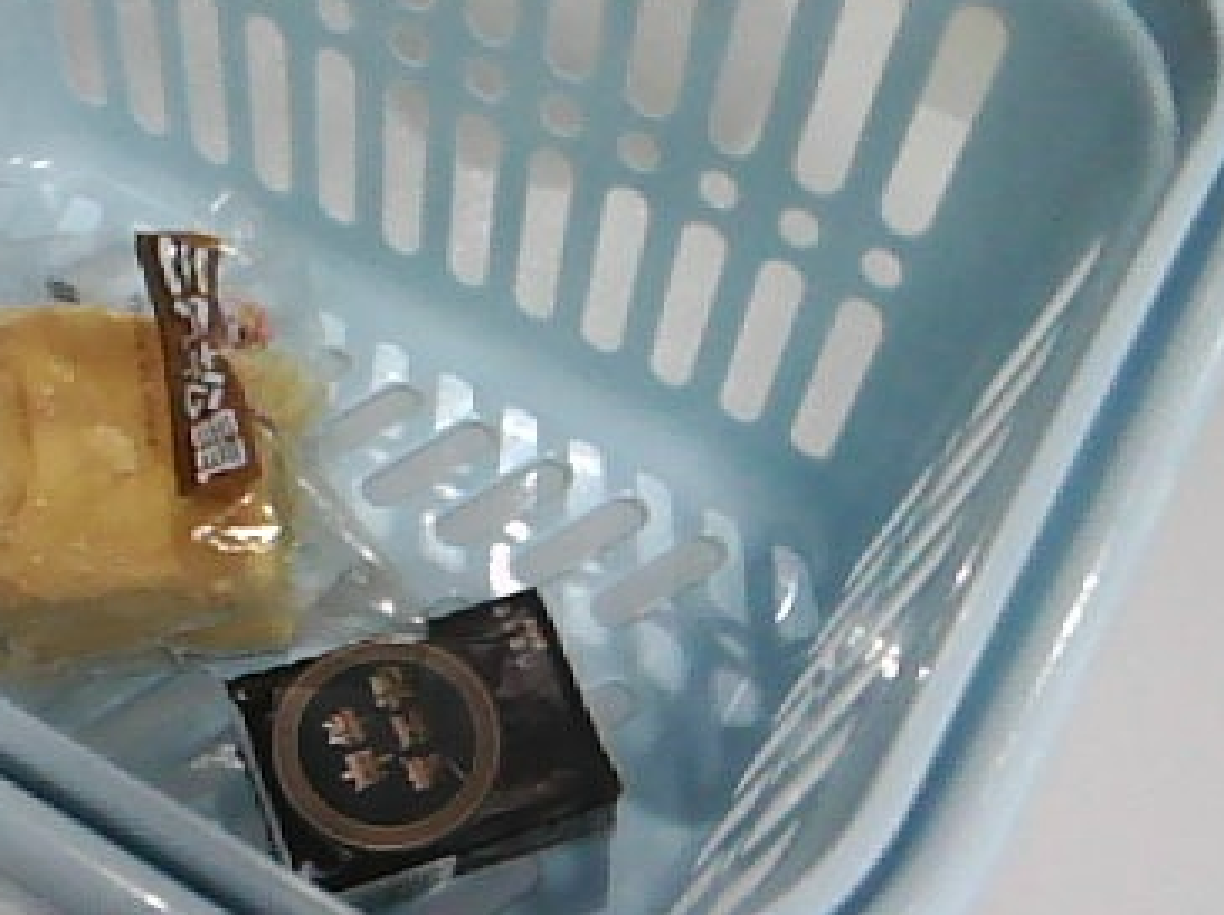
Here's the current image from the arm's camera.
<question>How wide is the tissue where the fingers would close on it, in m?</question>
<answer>0.073</answer>
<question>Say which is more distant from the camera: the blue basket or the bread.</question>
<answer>bread</answer>
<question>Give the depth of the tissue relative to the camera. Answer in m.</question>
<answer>0.352</answer>
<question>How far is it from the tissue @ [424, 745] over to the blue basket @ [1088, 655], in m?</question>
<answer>0.176</answer>
